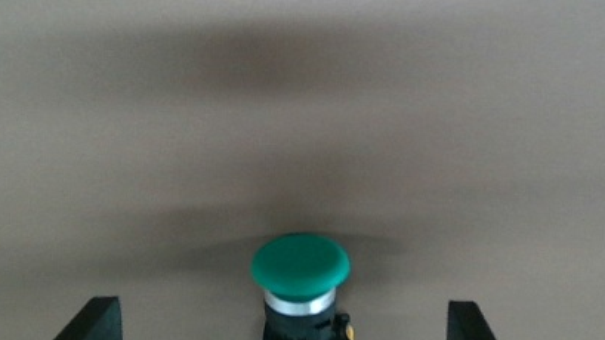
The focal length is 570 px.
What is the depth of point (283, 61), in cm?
22.6
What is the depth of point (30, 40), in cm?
22.2
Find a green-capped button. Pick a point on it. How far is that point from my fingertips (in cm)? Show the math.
Where the fingertips would meet: pixel (290, 317), depth ≈ 16.4 cm
Green-capped button: pixel (301, 265), depth ≈ 22.4 cm
Ahead = object depth − fingertip depth = 22.4 − 16.4 = 6.0 cm
Right of the fingertips ≈ 0.0 cm
Down from the fingertips ≈ 0.2 cm
Total distance = √(ahead² + right² + down²) = √(6.0² + 0.0² + 0.2²) = 6.0 cm
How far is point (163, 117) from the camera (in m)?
0.231
